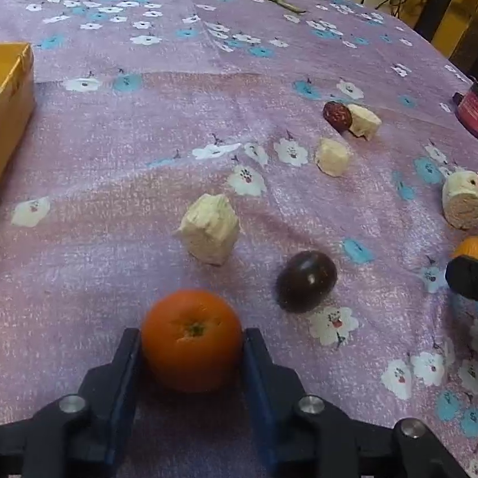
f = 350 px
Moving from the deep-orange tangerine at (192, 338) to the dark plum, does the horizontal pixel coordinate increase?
yes
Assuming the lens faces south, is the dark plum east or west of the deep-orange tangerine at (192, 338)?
west
